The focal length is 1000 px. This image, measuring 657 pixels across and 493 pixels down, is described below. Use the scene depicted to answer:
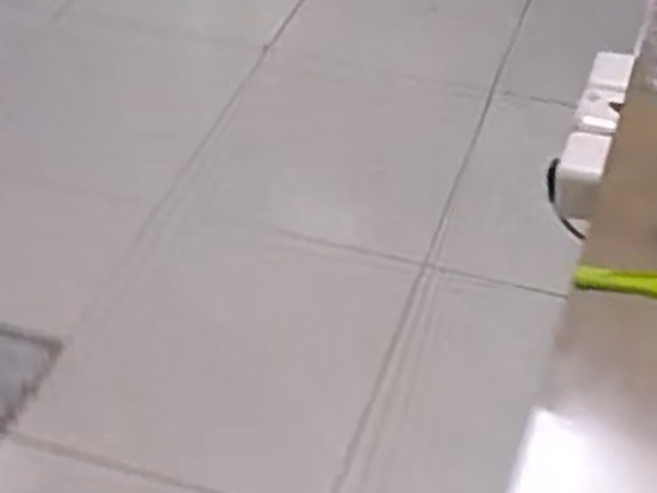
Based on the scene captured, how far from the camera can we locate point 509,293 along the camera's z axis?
7.009ft

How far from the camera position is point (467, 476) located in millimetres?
1786

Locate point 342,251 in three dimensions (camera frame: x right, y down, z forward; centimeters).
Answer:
(3.9, 1.1, 241.9)

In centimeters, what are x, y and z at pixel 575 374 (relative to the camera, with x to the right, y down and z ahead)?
(25.9, 13.3, 102.8)

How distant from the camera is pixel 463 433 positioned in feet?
6.118

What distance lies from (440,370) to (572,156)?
0.967 meters

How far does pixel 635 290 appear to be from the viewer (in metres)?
1.003

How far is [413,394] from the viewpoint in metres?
2.043

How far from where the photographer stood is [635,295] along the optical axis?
3.291 feet

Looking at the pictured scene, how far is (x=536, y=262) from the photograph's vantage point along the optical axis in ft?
7.025

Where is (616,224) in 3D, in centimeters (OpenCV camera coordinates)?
(34.1, -2.6, 115.0)

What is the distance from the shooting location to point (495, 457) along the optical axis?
70.36 inches

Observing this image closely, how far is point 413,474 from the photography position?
1855 millimetres
